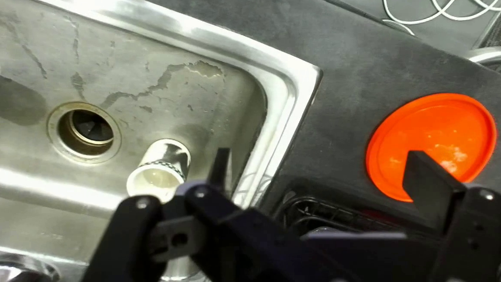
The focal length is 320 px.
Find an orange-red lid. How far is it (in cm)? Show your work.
Position in the image: (443, 125)
Edges: (366, 166), (494, 123)
Span in the image = √((494 − 366)² + (166 − 123)²) = 135 px
Actual span ≈ 15.7 cm
Distance from the camera = focal length × actual span / span in the image = 320 × 15.7 / 135 = 37.2 cm
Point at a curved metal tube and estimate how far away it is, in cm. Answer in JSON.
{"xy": [489, 55], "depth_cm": 43.5}
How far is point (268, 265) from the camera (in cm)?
7.7
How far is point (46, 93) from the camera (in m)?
0.483
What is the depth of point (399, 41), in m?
0.335
